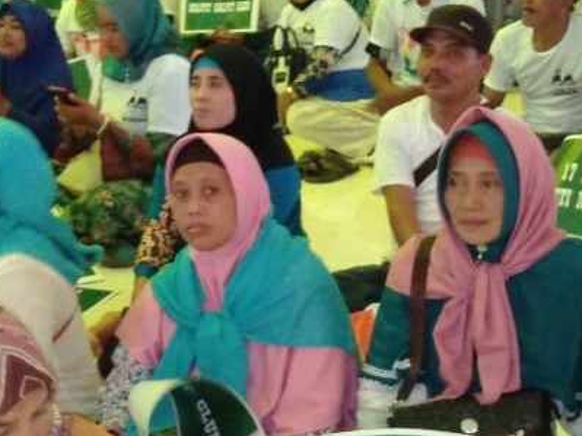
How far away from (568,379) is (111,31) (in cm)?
281

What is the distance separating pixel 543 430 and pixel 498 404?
0.11 meters

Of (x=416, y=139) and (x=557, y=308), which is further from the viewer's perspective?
(x=416, y=139)

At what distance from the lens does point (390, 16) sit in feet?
20.4

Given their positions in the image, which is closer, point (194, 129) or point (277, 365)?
point (277, 365)

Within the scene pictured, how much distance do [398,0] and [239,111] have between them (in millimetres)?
2470

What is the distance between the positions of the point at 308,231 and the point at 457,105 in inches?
55.9

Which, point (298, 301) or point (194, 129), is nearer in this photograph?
point (298, 301)

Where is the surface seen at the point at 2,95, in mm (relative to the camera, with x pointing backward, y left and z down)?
(-5283, 1146, -485)

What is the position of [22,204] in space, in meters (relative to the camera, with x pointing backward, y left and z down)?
(-2.99, 0.61, -0.03)

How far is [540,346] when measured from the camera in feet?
9.42

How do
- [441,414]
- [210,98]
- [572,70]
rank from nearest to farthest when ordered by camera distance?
1. [441,414]
2. [210,98]
3. [572,70]

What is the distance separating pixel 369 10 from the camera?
7.59m

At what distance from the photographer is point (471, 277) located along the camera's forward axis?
2912 millimetres

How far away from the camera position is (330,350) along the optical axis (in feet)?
9.53

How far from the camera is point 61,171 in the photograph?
5369 millimetres

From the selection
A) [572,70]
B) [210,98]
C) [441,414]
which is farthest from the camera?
[572,70]

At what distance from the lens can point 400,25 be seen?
6197mm

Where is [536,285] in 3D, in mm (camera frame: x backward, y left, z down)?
(-2873, -524, 145)

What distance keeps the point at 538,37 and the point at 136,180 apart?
1.64 metres

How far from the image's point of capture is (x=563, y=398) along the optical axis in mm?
2874

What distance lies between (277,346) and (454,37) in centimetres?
130

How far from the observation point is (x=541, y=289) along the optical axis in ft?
9.41
